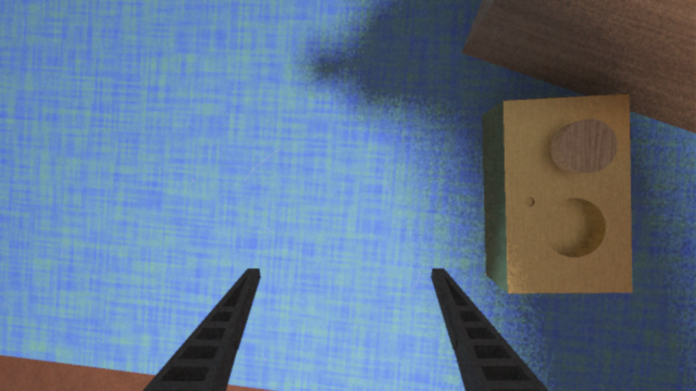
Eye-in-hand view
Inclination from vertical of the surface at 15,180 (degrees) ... 90°
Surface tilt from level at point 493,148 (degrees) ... 90°
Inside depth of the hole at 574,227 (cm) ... 1.5 cm
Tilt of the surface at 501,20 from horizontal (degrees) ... 90°
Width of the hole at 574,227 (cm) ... 4.3 cm
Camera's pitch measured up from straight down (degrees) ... 5°
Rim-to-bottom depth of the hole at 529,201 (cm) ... 0.4 cm
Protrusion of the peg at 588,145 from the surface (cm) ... 1.4 cm
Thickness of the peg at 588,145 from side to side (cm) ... 3.6 cm
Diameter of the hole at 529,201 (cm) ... 0.7 cm
